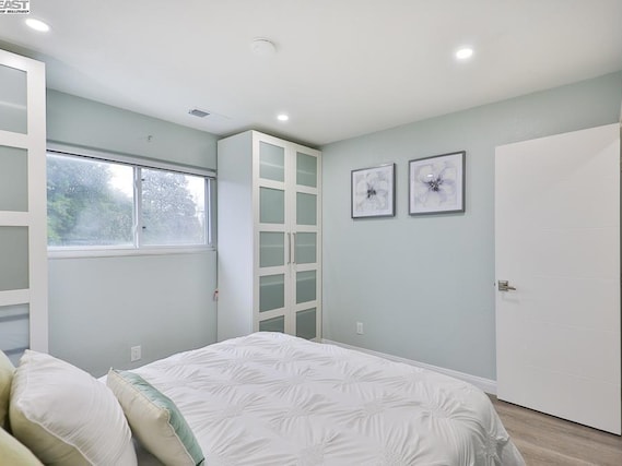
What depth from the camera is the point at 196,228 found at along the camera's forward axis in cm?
355

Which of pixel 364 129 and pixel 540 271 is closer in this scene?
pixel 540 271

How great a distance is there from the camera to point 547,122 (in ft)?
8.93

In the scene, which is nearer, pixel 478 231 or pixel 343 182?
pixel 478 231

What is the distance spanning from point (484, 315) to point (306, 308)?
6.07 feet

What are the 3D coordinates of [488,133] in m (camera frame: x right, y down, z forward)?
(1.54, -0.87, 2.98)

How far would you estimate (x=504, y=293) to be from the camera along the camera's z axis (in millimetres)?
2777

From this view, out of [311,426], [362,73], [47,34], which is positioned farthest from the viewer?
[362,73]

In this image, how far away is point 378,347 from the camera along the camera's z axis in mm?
3663

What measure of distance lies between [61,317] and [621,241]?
4036 millimetres

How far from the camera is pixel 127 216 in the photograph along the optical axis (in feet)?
9.88

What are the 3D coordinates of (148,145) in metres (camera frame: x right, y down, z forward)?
(-1.55, -0.83, 3.11)

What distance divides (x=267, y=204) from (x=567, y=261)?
8.41 feet

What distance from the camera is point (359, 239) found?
12.5 ft

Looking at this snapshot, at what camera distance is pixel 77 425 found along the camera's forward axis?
0.86 meters

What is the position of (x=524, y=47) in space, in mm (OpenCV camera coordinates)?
(1295, -1132, 2096)

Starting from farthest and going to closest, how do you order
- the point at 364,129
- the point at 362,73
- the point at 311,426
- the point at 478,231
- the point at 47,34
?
the point at 364,129 → the point at 478,231 → the point at 362,73 → the point at 47,34 → the point at 311,426

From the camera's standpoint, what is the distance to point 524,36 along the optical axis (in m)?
1.98

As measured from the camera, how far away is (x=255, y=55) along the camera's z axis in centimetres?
210

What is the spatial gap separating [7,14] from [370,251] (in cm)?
332

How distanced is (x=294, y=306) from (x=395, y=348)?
116cm

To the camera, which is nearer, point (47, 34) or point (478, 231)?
point (47, 34)

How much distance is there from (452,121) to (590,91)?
0.97 m
